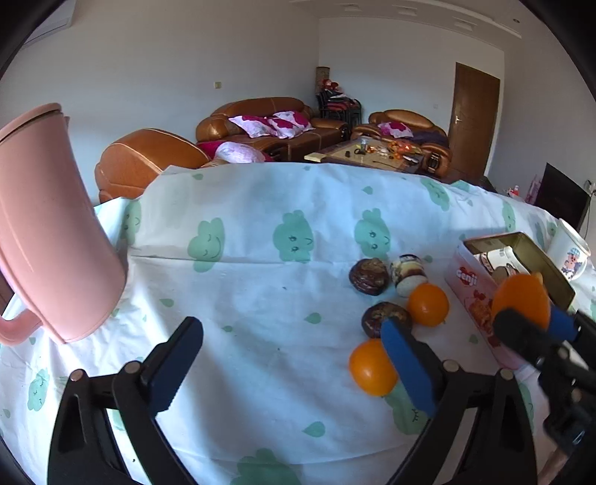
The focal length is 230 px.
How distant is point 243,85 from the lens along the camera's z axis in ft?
7.593

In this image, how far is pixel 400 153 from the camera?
1757 millimetres

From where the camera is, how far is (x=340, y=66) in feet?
10.332

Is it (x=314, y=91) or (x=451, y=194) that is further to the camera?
(x=314, y=91)

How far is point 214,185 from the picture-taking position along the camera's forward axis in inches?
9.97

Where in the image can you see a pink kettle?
(48, 228)

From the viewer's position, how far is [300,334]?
17.3cm

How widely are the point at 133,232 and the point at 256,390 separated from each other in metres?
0.233

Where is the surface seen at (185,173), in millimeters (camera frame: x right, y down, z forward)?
(-135, -104, 255)

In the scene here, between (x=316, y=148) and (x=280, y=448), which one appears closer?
(x=280, y=448)

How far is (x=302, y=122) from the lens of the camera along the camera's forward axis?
2658 mm

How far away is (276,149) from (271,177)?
6.307ft

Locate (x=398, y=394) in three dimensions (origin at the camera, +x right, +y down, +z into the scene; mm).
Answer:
(77, 100, 128)

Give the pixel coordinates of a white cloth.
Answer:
(261, 284)

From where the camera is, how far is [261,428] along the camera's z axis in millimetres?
113

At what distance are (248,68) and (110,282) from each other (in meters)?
3.238

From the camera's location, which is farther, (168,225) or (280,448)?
(168,225)

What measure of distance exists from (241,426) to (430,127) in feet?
13.689

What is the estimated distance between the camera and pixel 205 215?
0.242m

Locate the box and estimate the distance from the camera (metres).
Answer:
[469,284], 0.176 metres

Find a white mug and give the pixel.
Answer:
[570, 254]
